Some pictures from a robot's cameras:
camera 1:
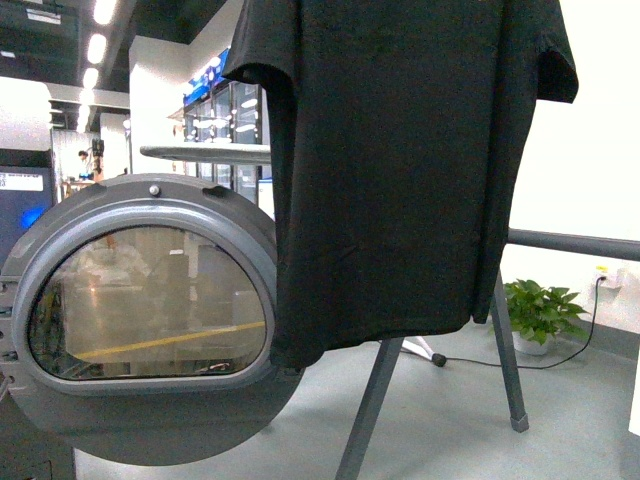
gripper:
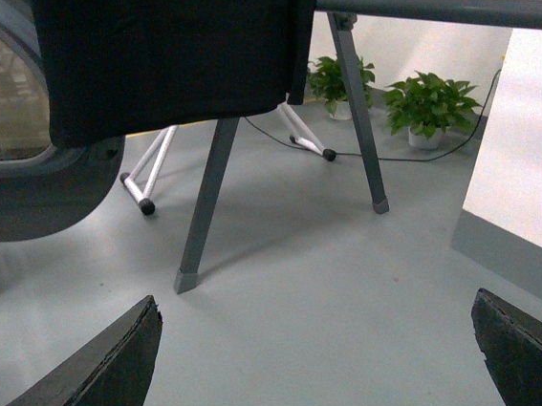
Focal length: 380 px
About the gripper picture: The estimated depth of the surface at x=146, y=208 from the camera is 1.204 m.
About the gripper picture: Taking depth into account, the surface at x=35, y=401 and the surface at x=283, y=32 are 0.627 m apart.
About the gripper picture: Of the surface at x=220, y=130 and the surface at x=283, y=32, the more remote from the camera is the surface at x=220, y=130.
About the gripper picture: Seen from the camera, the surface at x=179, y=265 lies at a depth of 0.999 m.
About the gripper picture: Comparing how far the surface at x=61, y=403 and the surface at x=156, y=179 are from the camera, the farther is the surface at x=156, y=179.
